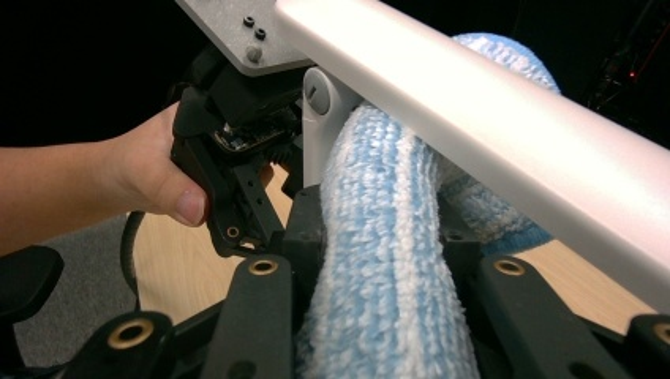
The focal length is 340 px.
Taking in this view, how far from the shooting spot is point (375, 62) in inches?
4.05

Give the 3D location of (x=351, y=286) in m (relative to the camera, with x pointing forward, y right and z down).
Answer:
(0.066, 0.003, 0.019)

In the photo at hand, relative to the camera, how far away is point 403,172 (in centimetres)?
8.0

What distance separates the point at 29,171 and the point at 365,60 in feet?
0.793

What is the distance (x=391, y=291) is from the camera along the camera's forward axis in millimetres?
64

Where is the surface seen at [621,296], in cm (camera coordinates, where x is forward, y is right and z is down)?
(39.1, 33.0, 12.3)

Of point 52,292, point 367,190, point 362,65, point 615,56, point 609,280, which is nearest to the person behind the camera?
point 367,190

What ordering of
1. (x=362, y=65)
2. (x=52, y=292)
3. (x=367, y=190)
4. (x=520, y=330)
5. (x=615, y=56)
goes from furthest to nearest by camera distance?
(x=615, y=56) → (x=52, y=292) → (x=362, y=65) → (x=367, y=190) → (x=520, y=330)

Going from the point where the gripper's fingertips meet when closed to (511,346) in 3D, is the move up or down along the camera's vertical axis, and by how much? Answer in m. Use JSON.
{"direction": "down", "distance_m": 0.019}

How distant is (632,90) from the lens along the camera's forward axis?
1.774m

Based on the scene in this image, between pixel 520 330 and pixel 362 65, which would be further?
pixel 362 65

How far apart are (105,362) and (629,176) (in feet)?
0.361

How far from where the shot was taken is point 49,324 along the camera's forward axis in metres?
1.017

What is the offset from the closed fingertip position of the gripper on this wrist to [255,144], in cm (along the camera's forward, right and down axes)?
(5.8, -4.8, -2.9)

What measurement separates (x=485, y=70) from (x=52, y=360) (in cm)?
129.0

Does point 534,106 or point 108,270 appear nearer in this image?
point 534,106

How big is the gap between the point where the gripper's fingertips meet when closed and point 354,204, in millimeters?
35

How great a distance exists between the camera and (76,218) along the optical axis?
0.239m

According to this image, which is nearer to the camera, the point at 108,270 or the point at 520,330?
the point at 520,330

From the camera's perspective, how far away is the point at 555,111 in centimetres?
7.2

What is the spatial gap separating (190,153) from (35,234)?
0.581ft

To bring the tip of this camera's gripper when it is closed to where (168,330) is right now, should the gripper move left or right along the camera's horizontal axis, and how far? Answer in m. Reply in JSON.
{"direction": "left", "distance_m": 0.038}

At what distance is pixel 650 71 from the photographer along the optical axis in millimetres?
1700

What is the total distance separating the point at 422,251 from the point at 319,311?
0.024 meters

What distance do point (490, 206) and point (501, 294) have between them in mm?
46

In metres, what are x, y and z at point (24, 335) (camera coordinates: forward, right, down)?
(0.991, -0.898, 0.425)

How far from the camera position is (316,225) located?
80 millimetres
